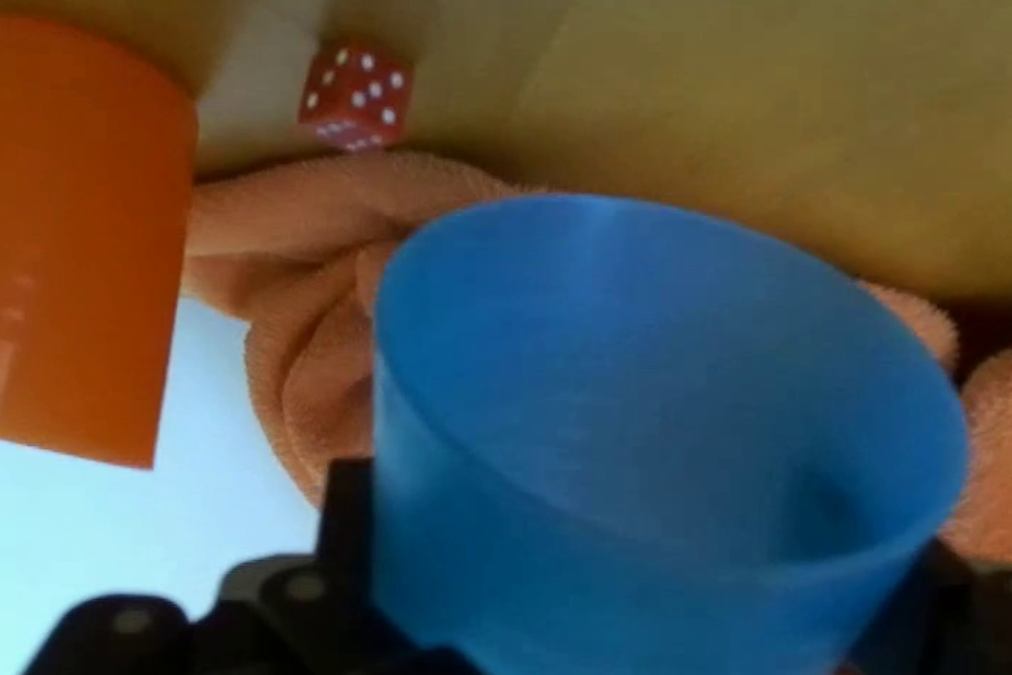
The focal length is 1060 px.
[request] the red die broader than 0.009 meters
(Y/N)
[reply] Y
